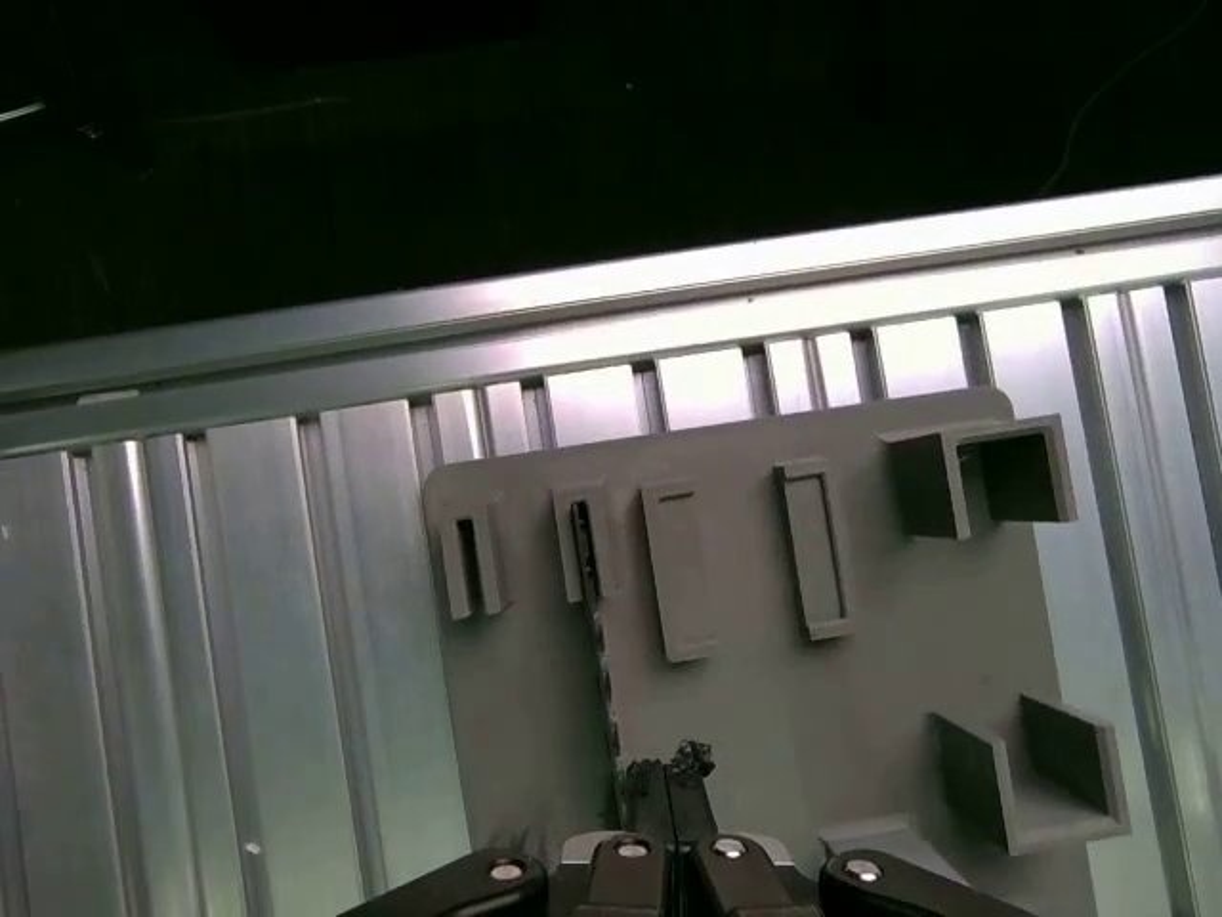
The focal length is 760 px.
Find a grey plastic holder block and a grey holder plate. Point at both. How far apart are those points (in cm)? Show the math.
Grey plastic holder block: at (1024, 463), depth ≈ 23.9 cm
Grey holder plate: at (812, 587), depth ≈ 24.9 cm
Difference across the image ≈ 7.7 cm
Depth difference = 24.9 − 23.9 = 1.0 cm
Straight-line distance = √(difference across the image² + depth difference²) = √(7.7² + 1.0²) = 7.8 cm
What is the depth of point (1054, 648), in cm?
26.6
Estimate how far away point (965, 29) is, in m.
1.046
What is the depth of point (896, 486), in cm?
26.0
